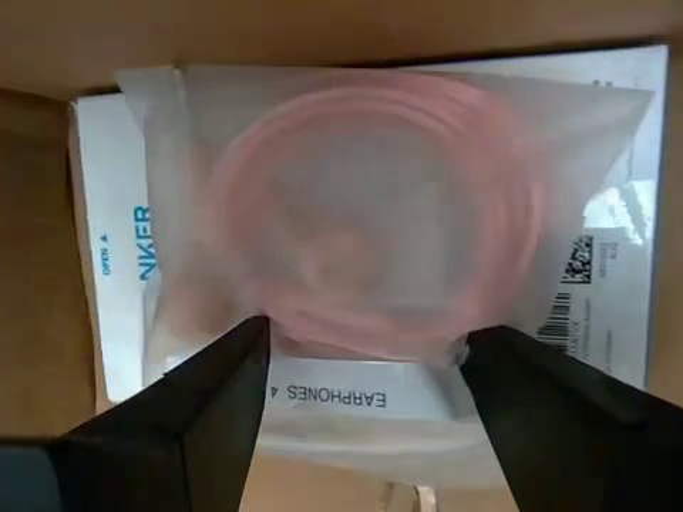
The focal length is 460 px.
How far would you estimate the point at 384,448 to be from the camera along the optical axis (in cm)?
11.5

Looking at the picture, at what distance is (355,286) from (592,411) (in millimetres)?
56

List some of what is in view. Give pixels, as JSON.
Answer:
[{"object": "clear bag", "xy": [387, 214]}, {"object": "white packet", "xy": [110, 270]}]

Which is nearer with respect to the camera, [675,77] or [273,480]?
[675,77]

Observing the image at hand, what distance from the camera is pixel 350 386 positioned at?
11.3 centimetres

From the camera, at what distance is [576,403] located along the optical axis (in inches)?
2.67

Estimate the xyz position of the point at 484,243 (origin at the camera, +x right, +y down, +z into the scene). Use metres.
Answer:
(0.031, -0.003, 0.103)

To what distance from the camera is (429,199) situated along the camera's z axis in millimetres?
103

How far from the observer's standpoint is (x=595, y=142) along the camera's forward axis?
3.86 inches

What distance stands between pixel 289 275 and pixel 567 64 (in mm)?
75

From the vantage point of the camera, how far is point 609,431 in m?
0.061

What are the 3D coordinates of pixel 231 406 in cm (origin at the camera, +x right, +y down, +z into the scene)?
(-1.8, 2.4, 7.5)

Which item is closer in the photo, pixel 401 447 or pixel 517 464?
pixel 517 464

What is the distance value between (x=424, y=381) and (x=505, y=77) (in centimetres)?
7.0

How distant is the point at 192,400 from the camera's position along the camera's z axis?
6.6 cm

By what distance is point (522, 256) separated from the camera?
0.341 ft
